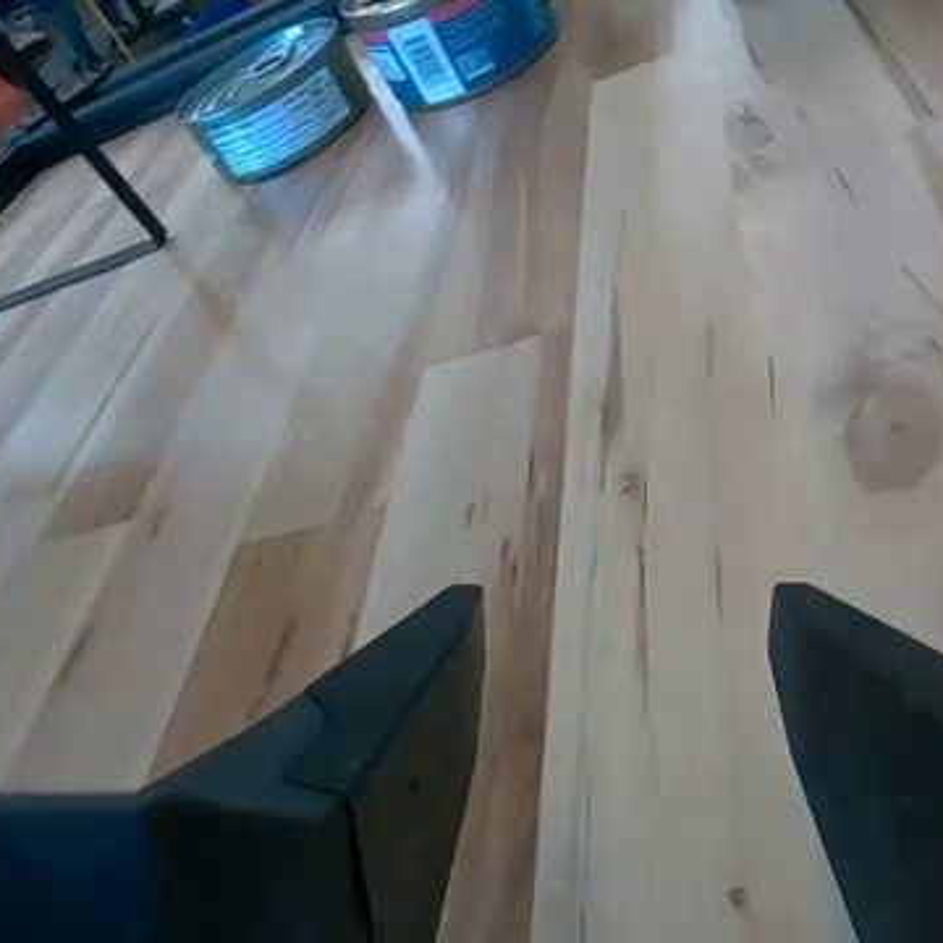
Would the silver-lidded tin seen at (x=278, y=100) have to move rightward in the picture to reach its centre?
yes
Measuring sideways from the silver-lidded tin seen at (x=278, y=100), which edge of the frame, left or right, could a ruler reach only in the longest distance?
right
